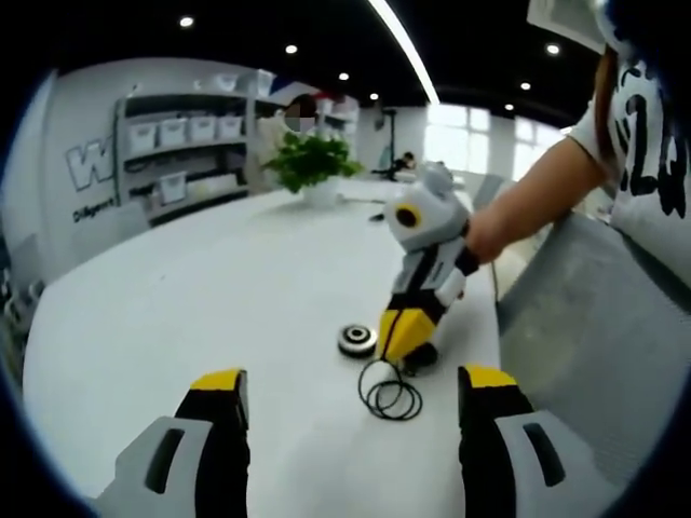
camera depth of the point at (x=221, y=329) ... 25.6 cm
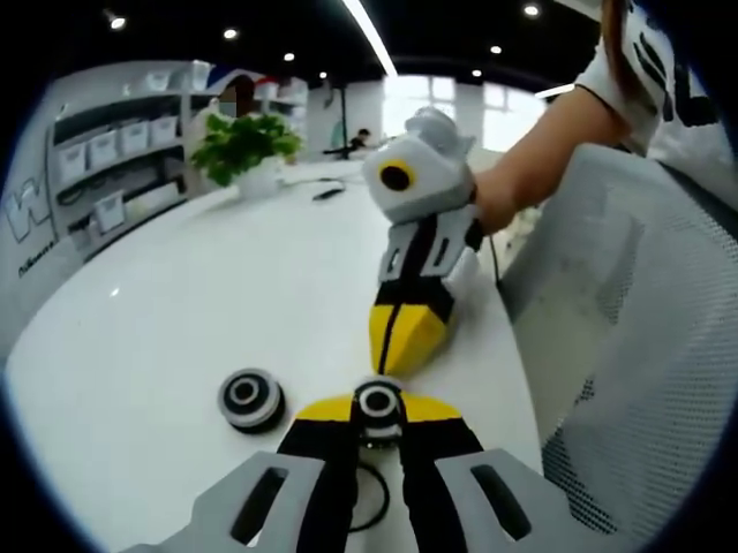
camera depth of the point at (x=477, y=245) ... 16.6 cm
